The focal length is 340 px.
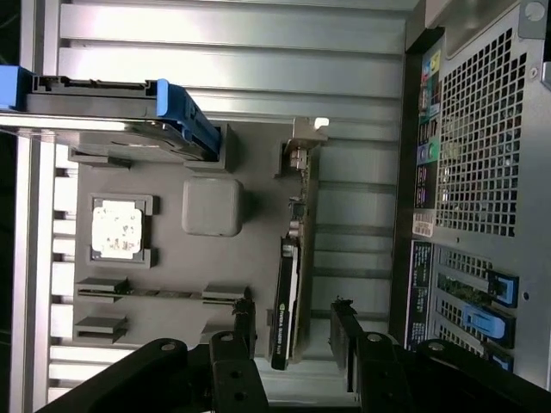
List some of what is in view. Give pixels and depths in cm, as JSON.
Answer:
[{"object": "hard drive", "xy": [112, 103], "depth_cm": 15.6}, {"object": "CPU", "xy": [115, 229], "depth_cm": 29.2}, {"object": "gpu", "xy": [293, 257], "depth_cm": 23.1}, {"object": "RAM stick", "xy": [145, 293], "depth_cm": 29.0}]

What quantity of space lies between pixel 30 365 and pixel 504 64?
44.2 centimetres

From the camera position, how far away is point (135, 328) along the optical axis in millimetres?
310

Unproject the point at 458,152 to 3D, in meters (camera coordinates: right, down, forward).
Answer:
(0.123, -0.039, 0.226)

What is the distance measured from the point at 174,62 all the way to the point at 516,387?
0.326 meters

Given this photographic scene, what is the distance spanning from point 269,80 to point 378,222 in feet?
0.534

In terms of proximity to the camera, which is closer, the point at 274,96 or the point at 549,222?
the point at 549,222

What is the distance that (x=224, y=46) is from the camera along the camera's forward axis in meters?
0.307

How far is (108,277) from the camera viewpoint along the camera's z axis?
0.306 meters

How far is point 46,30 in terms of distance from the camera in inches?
12.19

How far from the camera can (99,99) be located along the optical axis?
156 millimetres

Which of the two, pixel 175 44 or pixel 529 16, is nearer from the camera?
pixel 529 16

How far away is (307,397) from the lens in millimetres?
316

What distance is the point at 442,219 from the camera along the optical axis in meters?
0.242

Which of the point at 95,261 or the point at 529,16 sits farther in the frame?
the point at 95,261

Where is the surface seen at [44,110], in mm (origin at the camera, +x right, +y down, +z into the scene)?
(-108, -47, 157)

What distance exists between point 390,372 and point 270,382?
0.863ft

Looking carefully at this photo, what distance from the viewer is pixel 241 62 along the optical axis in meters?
0.307
